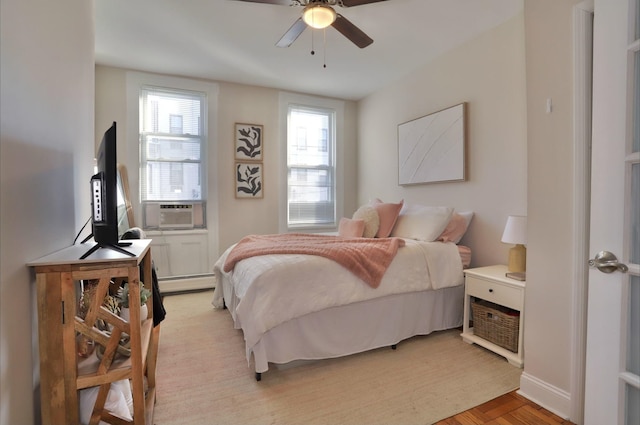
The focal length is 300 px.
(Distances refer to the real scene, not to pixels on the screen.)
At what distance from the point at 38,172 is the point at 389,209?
276 centimetres

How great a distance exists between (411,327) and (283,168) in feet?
9.51

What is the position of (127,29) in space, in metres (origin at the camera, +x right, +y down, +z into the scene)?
(-1.84, -1.74, 2.88)

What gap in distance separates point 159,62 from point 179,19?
3.47ft

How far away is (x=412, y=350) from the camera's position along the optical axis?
2.39m

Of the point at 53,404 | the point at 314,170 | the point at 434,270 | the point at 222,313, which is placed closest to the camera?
the point at 53,404

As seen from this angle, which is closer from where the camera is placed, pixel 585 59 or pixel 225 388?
pixel 585 59

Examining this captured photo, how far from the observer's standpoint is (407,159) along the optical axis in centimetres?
388

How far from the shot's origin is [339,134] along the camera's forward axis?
4.93 metres

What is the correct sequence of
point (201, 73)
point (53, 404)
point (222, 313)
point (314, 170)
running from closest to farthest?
point (53, 404), point (222, 313), point (201, 73), point (314, 170)

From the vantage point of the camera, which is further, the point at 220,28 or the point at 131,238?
the point at 220,28

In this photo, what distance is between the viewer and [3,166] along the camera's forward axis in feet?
3.19

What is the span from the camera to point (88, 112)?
2.10 metres

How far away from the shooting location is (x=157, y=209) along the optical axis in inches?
154

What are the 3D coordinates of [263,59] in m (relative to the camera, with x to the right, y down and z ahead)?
(-0.65, -1.77, 3.50)

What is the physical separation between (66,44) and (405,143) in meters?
3.37

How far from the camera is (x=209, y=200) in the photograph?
163 inches

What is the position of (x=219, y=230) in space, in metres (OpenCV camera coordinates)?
(-1.40, 0.25, 4.21)

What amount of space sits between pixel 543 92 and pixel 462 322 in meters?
1.99

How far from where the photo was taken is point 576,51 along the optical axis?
1.53 m

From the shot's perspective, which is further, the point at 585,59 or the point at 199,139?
the point at 199,139

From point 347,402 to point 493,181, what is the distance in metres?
2.33

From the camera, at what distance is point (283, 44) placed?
2.60 m
